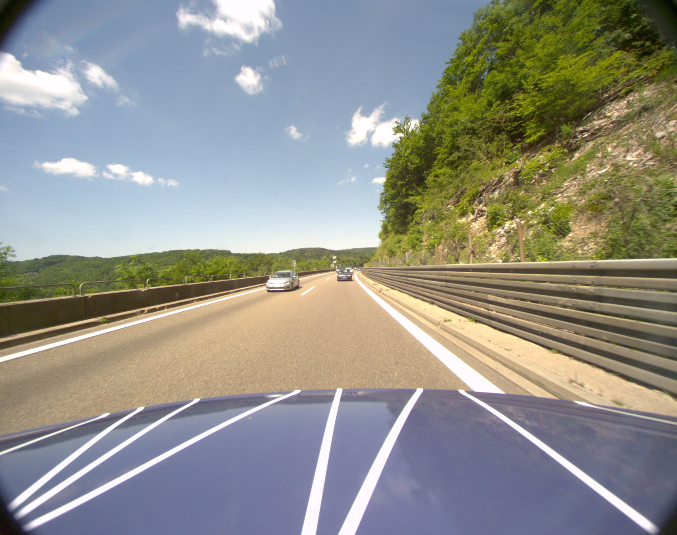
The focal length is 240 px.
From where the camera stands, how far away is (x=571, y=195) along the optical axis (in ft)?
25.2

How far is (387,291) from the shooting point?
14.7 meters

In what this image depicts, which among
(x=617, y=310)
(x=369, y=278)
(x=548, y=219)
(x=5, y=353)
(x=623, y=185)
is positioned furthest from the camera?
(x=369, y=278)

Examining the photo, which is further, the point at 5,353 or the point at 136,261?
the point at 136,261

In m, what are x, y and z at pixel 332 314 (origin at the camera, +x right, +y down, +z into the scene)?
(-0.25, 1.56, 8.43)

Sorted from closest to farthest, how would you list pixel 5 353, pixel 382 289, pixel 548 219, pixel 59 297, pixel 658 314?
pixel 658 314, pixel 5 353, pixel 548 219, pixel 382 289, pixel 59 297

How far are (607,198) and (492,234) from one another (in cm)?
441

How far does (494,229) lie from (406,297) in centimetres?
483

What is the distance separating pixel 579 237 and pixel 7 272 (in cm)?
1872

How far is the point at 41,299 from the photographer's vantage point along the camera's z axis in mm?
9620

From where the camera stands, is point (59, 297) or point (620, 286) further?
point (59, 297)

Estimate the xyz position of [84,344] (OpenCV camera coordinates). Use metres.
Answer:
(-6.13, 1.79, 5.71)

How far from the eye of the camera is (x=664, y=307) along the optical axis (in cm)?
228

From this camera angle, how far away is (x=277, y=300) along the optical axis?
501 inches

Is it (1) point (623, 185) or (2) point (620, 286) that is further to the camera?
(1) point (623, 185)

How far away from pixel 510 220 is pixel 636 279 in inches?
347

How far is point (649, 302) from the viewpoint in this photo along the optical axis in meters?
2.37

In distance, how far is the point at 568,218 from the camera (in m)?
6.32

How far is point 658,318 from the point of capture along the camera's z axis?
2.32 m

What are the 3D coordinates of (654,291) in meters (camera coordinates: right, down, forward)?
(3.19, 0.21, 2.41)

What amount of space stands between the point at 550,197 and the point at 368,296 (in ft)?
28.7

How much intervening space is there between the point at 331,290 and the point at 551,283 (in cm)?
1431

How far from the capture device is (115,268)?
50.1 feet
